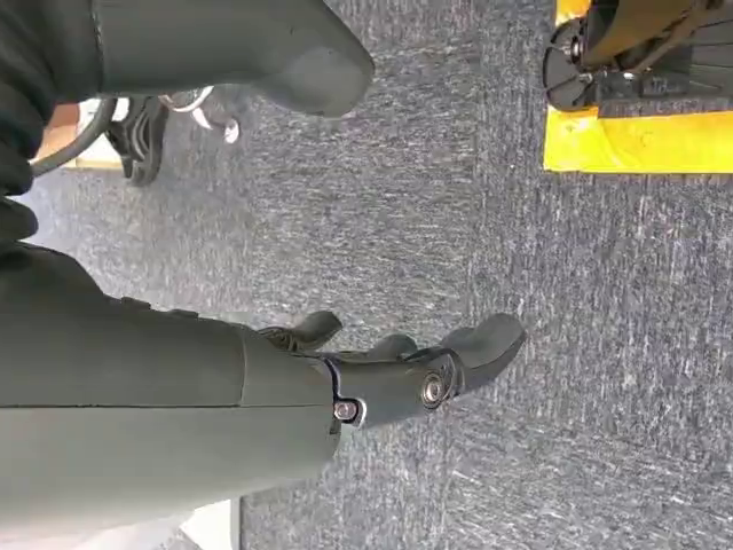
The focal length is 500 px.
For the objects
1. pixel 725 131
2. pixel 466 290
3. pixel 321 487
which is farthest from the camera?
pixel 321 487

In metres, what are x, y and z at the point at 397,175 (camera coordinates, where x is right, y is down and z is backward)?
(0.049, -0.152, -0.762)

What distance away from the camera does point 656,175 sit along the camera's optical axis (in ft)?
1.72

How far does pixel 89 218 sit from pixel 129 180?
12.31 inches

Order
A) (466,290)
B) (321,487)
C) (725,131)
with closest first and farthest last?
1. (725,131)
2. (466,290)
3. (321,487)

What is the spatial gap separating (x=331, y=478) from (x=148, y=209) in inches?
32.16

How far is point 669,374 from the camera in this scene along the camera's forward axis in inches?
20.96

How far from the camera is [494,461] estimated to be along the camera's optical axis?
2.258ft

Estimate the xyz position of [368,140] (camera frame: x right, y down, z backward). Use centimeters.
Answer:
(0.4, -21.5, -79.5)

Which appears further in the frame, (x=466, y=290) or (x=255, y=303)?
(x=255, y=303)

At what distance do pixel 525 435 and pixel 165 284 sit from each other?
0.96 meters

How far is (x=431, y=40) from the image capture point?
70.3 cm

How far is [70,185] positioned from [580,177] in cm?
156.8

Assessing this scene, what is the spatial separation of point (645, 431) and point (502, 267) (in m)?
0.26

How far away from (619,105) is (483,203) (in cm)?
20.0

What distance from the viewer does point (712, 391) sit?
0.51 metres

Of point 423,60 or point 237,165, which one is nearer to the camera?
point 423,60

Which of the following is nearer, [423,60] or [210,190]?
[423,60]

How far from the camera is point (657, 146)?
1.709 ft

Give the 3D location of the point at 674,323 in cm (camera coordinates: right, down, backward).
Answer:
(33.7, 5.3, -52.5)

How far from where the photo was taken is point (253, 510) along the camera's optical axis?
3.604 ft

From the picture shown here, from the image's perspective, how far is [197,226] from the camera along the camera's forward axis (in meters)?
1.14

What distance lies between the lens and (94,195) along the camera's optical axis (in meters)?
1.48
